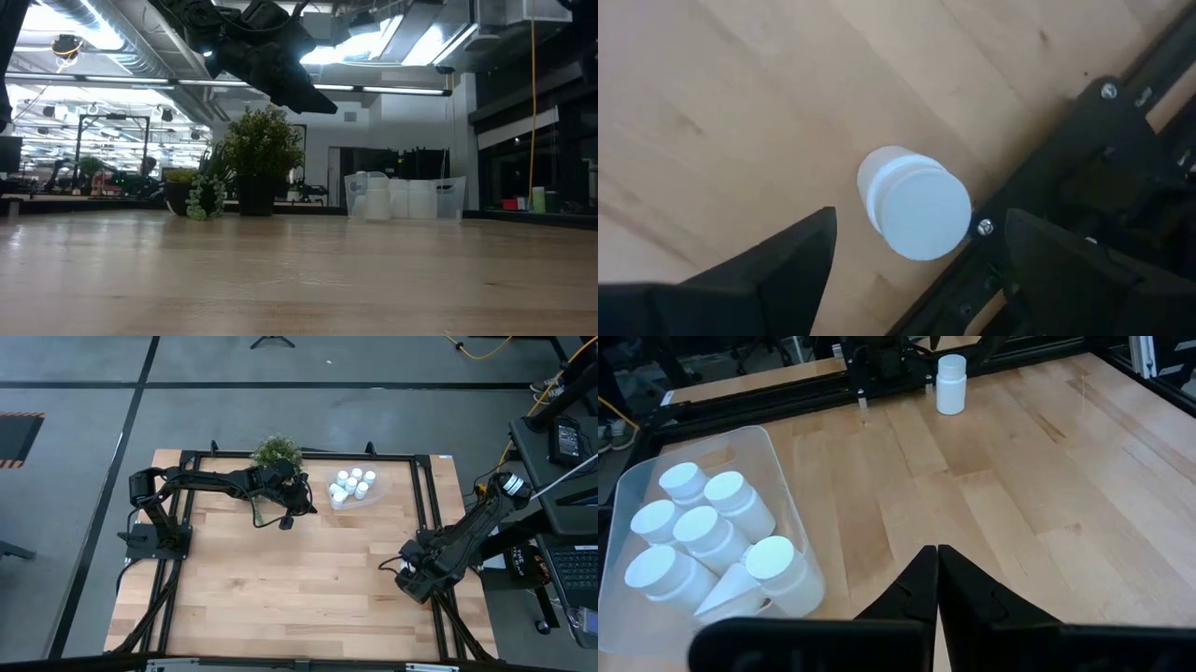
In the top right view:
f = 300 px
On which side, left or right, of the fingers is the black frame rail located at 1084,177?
Right.
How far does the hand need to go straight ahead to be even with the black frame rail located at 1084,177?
5.0 centimeters.
